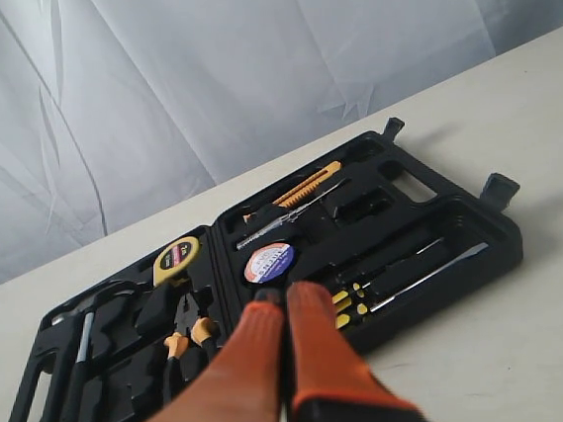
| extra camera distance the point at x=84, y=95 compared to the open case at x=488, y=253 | 349 millimetres |
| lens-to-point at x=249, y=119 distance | 718 millimetres |
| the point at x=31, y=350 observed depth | 537 millimetres |
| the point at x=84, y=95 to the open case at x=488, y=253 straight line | 569 millimetres |
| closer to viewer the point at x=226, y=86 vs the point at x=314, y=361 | the point at x=314, y=361 |
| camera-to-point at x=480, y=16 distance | 632 millimetres |
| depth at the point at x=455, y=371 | 293 millimetres |
